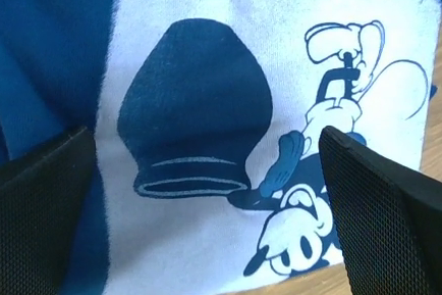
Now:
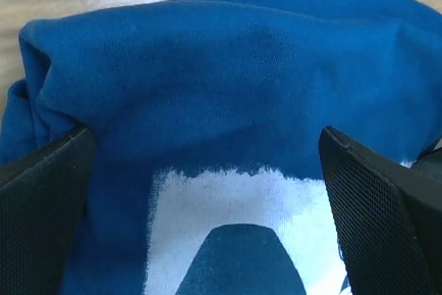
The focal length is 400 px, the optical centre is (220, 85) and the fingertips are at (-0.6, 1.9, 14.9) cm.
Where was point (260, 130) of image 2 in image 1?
out of view
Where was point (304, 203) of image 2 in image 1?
[265, 0]
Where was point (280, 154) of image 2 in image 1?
out of view
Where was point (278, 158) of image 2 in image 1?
out of view
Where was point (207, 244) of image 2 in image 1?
[165, 39]
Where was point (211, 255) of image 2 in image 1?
[169, 50]
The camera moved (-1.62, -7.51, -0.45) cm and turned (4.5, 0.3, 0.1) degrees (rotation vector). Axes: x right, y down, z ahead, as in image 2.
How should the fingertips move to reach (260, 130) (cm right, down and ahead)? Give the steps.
In image 1: out of view, so can't triangulate
Depth by eye ~ 16.7 cm
Right of the camera = (x - centre x) * depth / focal length = (260 - 220) * 16.7 / 400 = 1.7 cm
Down from the camera = (y - centre y) * depth / focal length = (130 - 85) * 16.7 / 400 = 1.9 cm
From the fingertips = (right, down, depth) - fingertips = (1.7, 1.9, 16.7) - (-0.6, 1.9, 14.9) = (2.3, 0.0, 1.8) cm
Is that point where the fingertips would close? maybe
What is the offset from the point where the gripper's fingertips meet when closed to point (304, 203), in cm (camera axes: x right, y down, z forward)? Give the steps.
In image 1: (265, 0)
Lens distortion: small
With the camera's turn undone = (265, 0) rotated by (-4.5, -0.3, -0.1) degrees = (262, 32)
Parallax in y = 32 - 203 = -171 px
Pixels from centre = 32 - 85 = -53 px
Depth = (focal length * move down - pixels from centre * move ahead) / parallax = (400 * (-7.51) - (-53) * (-0.45)) / (-171) = (-3004 - 23.85) / (-171) = -3027.85 / (-171) = 17.7 cm
Right of the camera = (x - centre x) * depth / focal length = (304 - 220) * 17.7 / 400 = 3.7 cm
Down from the camera = (y - centre y) * depth / focal length = (203 - 85) * 17.7 / 400 = 5.2 cm
From the fingertips = (right, down, depth) - fingertips = (3.7, 5.2, 17.7) - (-0.6, 1.9, 14.9) = (4.3, 3.3, 2.8) cm
Is that point where the fingertips would close? no
